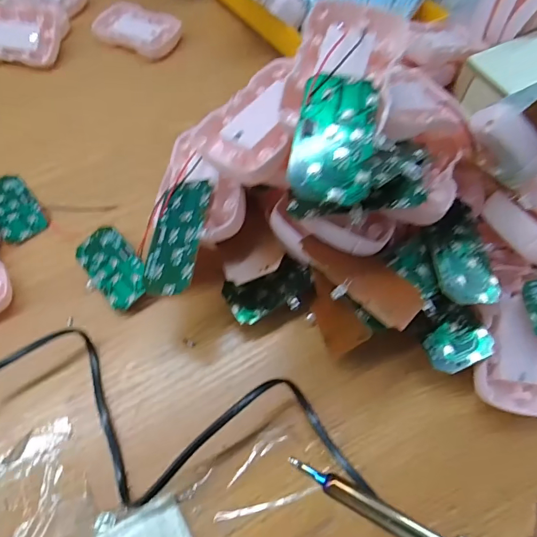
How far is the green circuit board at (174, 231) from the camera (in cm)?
25.3
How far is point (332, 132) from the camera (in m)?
0.199
